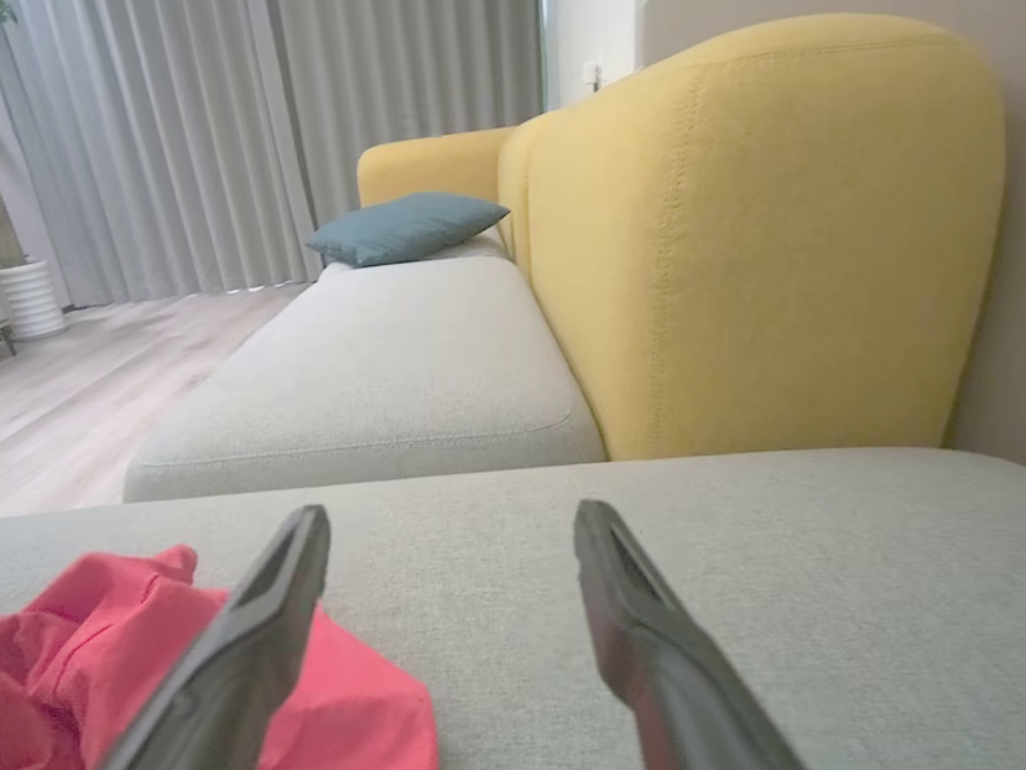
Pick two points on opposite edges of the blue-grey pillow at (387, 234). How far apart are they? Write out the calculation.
Physical size ≈ 52.4 cm
Edges: (322, 253), (494, 203)
Size in pixels = √((494 - 322)² + (253 - 203)²) = 179 px
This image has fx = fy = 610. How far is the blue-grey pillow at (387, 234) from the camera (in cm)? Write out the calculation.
Depth = focal length × physical size / size in pixels = 610 × 52.4 / 179 = 178.6 cm
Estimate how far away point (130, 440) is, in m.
1.695
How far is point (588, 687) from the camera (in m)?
0.275
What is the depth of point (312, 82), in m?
3.329
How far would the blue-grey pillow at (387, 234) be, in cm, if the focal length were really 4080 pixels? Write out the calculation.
Depth = focal length × physical size / size in pixels = 4080 × 52.4 / 179 = 1194.4 cm
